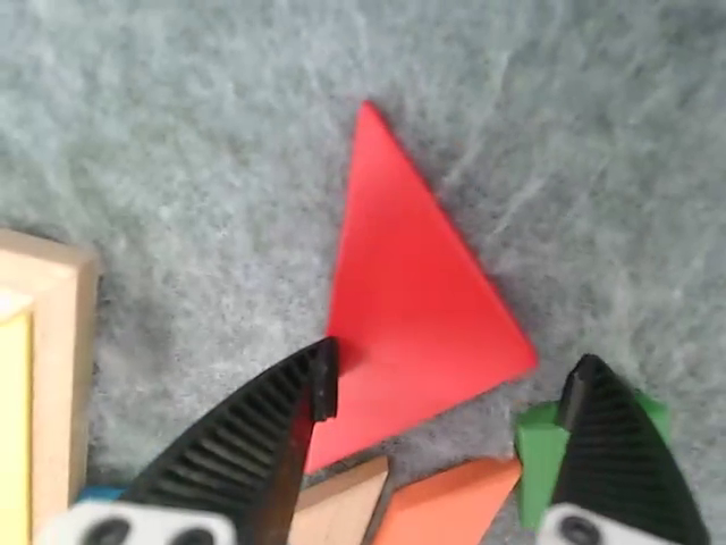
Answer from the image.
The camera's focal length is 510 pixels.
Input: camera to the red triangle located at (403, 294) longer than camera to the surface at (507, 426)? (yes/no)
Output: No.
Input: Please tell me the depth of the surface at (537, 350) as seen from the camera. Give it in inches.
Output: Its depth is about 4.8 in.
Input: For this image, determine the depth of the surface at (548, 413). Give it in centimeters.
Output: 12.6 cm.
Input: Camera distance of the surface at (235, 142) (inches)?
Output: The camera is 4.2 in from the surface at (235, 142).
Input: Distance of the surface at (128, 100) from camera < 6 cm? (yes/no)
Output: No.
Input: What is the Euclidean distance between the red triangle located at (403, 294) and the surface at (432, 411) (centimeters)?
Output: Just about 3.0 cm.
